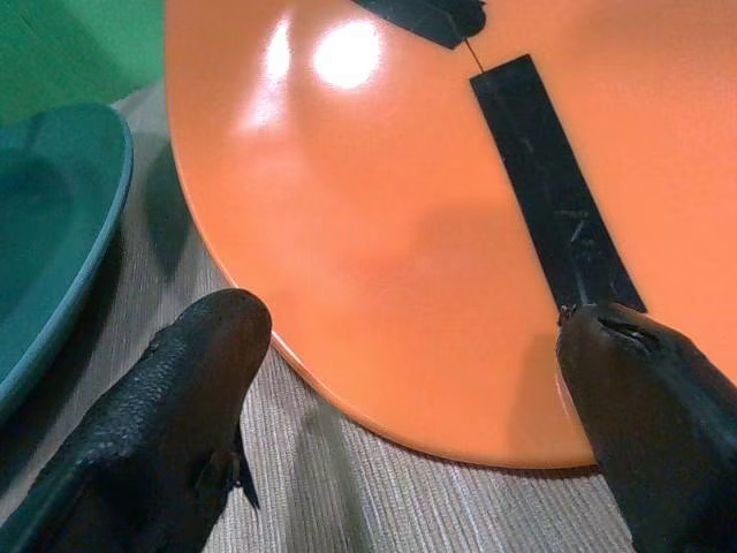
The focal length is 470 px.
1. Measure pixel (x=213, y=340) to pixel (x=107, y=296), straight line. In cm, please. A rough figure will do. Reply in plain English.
My estimate is 14 cm.
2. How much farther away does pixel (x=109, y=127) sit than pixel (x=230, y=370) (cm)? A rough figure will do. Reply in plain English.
Roughly 12 cm.
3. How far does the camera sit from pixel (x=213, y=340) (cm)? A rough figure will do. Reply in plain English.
Approximately 8 cm.
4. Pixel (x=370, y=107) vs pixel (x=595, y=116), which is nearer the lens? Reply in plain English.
That would be pixel (x=595, y=116).
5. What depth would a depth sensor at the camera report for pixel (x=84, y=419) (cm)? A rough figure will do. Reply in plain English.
Close to 6 cm.
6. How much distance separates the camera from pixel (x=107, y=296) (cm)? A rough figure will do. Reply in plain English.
Pixel (x=107, y=296) sits about 19 cm away.
